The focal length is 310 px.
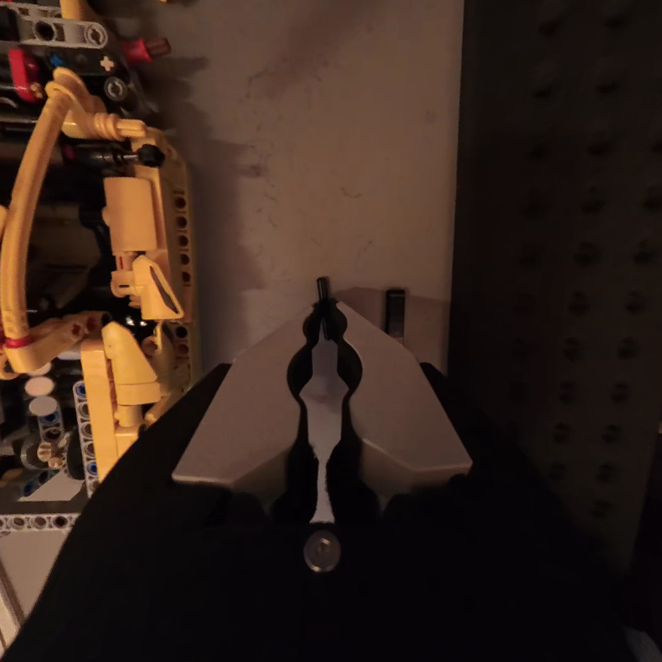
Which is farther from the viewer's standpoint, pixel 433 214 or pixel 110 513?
pixel 433 214

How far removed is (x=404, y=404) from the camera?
82 millimetres

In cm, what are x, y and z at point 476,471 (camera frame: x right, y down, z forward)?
(3.1, 3.0, 6.5)

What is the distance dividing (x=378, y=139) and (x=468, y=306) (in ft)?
0.29

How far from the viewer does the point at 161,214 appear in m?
0.11

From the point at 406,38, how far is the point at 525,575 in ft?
0.61

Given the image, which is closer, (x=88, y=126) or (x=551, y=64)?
(x=88, y=126)

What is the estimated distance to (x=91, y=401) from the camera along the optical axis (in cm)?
10.9

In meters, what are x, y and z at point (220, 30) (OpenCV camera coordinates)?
(-0.046, -0.124, 0.129)

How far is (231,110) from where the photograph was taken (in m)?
0.14

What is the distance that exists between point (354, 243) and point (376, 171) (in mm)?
34

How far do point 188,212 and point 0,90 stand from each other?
0.216ft

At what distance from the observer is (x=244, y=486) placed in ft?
0.21

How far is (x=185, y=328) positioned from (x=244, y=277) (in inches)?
1.41

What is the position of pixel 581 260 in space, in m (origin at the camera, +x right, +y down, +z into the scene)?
(0.109, -0.030, 0.135)

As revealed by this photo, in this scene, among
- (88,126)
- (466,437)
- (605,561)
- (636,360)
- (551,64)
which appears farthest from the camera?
(605,561)

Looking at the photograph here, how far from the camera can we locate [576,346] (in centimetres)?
14.3

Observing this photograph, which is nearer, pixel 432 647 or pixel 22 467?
pixel 432 647

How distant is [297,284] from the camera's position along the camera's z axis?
15.3 cm

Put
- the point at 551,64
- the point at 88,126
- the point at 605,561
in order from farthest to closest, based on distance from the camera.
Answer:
1. the point at 605,561
2. the point at 551,64
3. the point at 88,126

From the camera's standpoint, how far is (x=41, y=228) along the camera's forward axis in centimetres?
11.5

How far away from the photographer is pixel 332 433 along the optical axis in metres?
0.17
